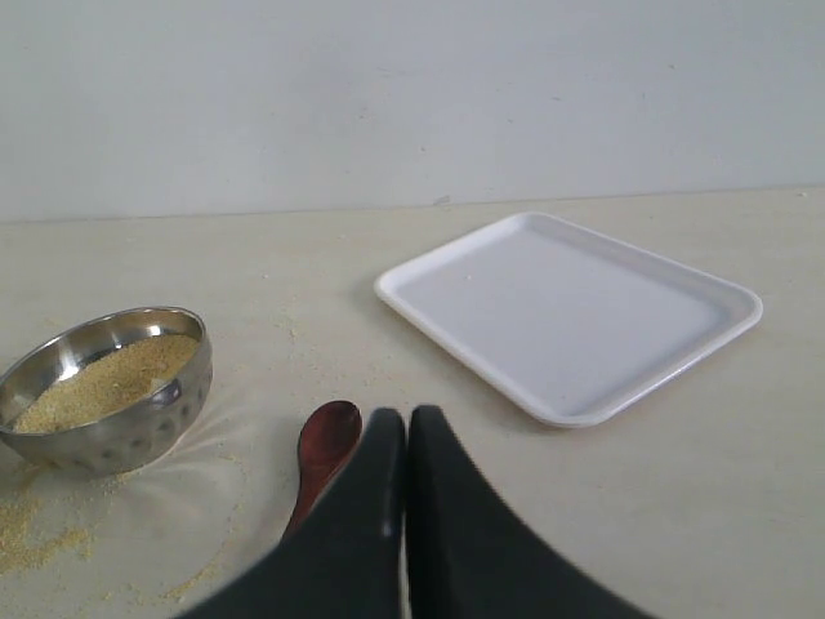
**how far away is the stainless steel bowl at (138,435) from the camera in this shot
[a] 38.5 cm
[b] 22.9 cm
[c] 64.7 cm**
a

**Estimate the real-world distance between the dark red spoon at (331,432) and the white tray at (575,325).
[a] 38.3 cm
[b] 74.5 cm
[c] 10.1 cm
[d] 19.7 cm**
d

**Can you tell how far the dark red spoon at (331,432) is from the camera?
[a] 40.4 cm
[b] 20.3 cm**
a

